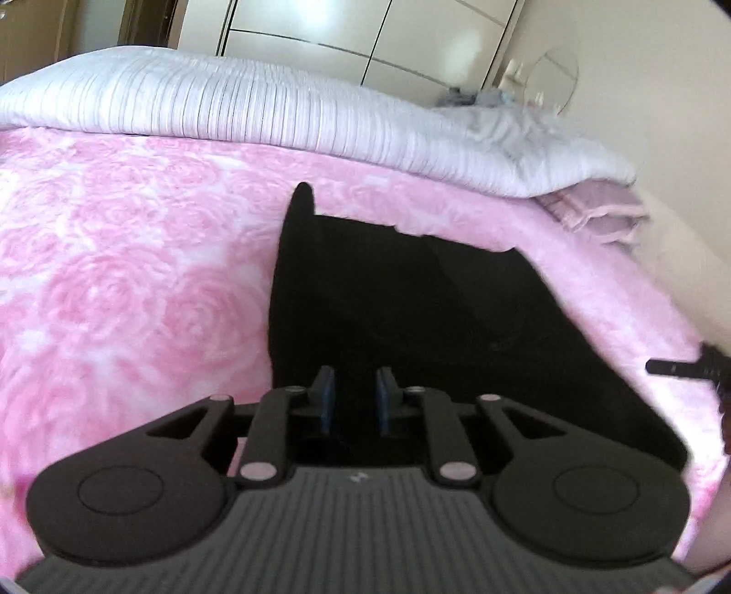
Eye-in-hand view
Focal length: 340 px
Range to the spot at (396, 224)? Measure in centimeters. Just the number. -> 50.4
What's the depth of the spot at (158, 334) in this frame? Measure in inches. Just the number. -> 8.8
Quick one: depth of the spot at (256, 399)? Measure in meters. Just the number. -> 0.211
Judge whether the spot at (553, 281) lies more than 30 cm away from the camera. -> yes
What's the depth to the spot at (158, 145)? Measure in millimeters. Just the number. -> 482
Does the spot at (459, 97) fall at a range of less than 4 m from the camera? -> yes
